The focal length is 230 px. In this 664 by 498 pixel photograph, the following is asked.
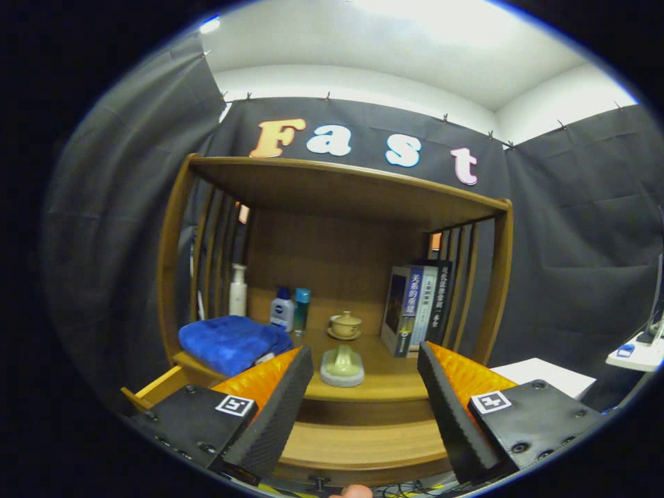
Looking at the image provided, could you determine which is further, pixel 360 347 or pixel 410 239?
pixel 410 239

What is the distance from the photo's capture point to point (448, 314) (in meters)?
0.44

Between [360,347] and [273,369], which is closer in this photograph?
[273,369]

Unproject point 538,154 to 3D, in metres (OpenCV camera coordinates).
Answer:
(1.302, -0.756, 0.879)

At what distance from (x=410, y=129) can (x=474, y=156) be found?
48.5 centimetres

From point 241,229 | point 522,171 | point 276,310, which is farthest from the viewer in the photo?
point 522,171

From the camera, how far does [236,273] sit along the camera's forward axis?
1.837 feet

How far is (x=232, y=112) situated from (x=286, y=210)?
1230 mm

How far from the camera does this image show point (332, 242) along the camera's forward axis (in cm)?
66.6

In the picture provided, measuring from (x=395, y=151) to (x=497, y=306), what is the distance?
1.18 metres

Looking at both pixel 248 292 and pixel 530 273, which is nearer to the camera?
pixel 248 292

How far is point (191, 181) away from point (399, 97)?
75.24 inches

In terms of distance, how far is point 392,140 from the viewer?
118.6 centimetres

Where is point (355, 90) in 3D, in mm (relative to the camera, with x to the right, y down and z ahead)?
(118, -1522, 1442)

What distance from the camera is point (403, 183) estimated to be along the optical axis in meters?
0.32

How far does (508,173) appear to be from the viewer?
3.825 ft

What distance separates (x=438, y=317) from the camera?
463 mm

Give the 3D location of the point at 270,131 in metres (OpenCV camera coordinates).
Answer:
(-0.404, -0.808, 1.167)

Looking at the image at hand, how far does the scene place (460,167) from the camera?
3.876ft

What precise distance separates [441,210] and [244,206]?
515 millimetres

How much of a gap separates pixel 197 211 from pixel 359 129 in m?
1.07

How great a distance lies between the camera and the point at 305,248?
666mm

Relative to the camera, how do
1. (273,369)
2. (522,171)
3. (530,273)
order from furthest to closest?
(522,171), (530,273), (273,369)
